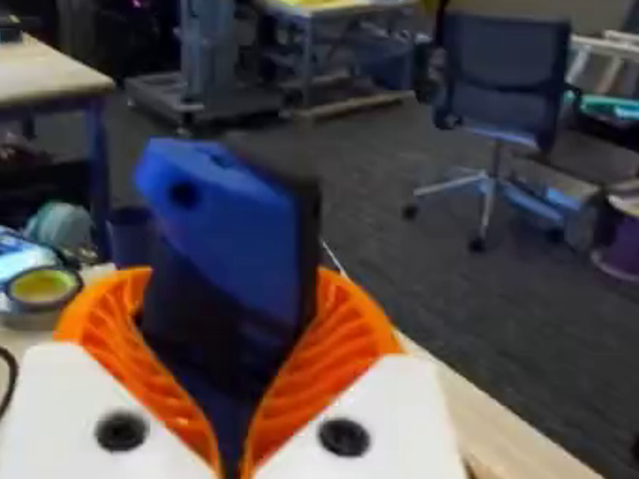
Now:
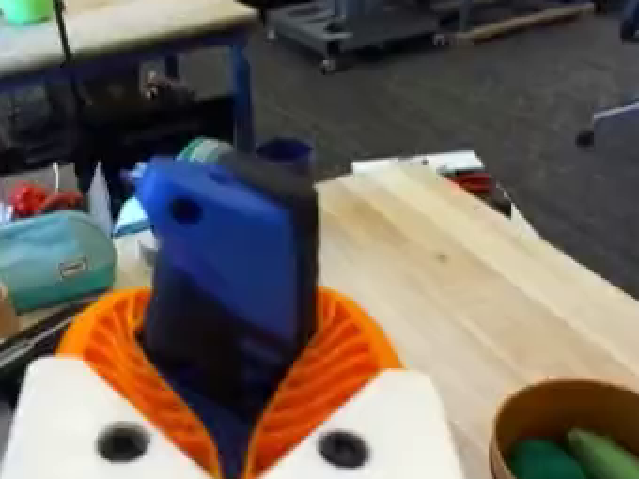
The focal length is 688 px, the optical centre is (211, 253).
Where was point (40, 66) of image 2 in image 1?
out of view
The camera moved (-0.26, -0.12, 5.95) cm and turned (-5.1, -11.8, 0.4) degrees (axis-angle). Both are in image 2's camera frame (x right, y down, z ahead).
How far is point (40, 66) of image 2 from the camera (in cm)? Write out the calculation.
Match in image 1: out of view, so can't triangulate
Depth ≈ 212.8 cm
